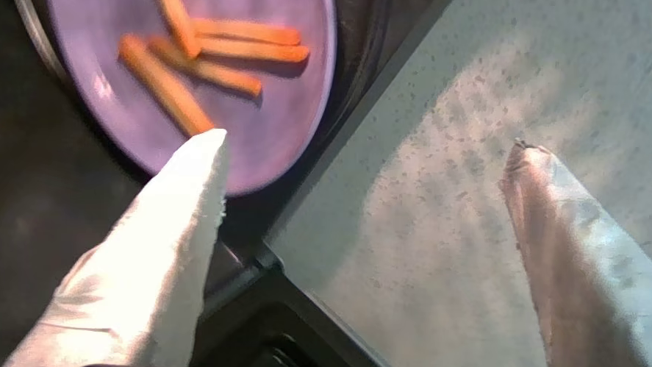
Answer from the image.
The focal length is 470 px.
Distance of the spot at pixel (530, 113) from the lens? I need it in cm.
26 centimeters

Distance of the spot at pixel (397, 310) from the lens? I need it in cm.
35 centimeters

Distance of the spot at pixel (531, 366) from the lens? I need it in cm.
31 centimeters

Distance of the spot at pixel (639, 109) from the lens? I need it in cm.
23 centimeters

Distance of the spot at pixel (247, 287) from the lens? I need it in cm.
35 centimeters

